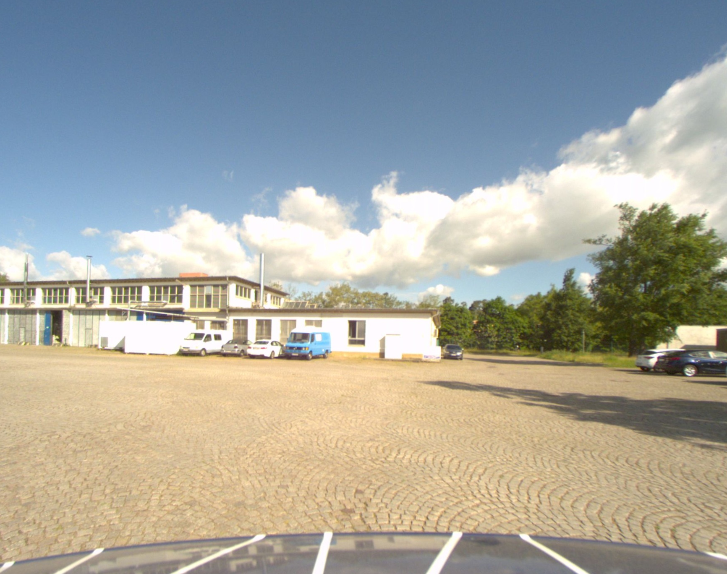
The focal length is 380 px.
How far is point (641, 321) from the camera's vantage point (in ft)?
89.3

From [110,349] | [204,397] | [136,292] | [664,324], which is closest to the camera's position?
[204,397]

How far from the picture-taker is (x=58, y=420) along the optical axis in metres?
6.33

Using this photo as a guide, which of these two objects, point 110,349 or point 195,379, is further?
point 110,349

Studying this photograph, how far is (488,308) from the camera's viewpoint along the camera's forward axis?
81016 millimetres

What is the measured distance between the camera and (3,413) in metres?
6.85

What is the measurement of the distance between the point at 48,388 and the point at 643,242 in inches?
1379

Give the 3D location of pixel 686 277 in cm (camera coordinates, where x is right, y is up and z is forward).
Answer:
(2077, 37, 2728)

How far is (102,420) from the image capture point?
21.2ft

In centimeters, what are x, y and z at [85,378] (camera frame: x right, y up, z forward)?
(-993, -321, 1240)

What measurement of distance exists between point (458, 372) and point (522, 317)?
197 ft

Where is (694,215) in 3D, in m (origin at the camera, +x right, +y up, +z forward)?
(21.60, 4.38, 28.39)

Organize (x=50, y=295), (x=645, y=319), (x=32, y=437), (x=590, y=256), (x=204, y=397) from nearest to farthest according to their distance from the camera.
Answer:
(x=32, y=437) → (x=204, y=397) → (x=645, y=319) → (x=50, y=295) → (x=590, y=256)

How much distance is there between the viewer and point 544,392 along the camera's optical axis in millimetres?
15446

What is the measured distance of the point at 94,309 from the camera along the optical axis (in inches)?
1542

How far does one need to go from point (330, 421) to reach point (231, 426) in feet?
6.71

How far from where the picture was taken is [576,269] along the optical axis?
206 ft

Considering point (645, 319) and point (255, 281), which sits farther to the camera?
point (255, 281)

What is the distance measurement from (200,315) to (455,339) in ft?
178

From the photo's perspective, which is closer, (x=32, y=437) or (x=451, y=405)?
(x=32, y=437)

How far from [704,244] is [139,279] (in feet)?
151

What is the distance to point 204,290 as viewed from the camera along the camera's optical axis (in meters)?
37.0

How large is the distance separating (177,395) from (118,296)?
1432 inches
